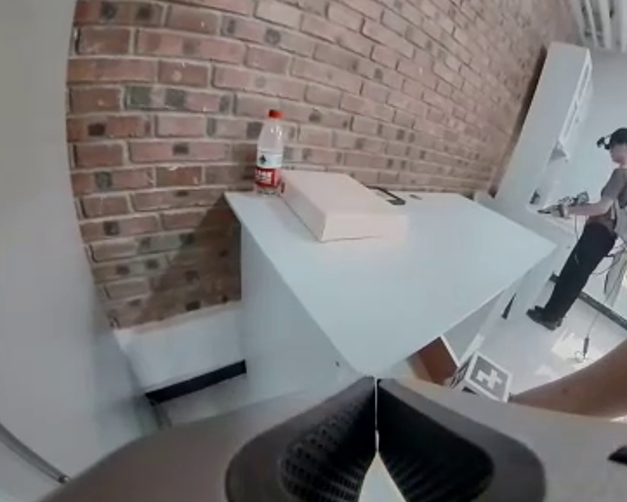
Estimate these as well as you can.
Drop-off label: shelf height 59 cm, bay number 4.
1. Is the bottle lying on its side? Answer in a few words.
No, it's standing upright.
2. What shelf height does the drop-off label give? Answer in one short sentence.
The label gives a shelf height of 59 cm.
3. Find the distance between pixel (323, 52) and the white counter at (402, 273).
63.3 centimeters
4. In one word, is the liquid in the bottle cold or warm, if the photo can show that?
Unknown
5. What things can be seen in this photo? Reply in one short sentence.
A bottle, a flat pale box, a white table, a brick wall, a person and a black gripper are in view.
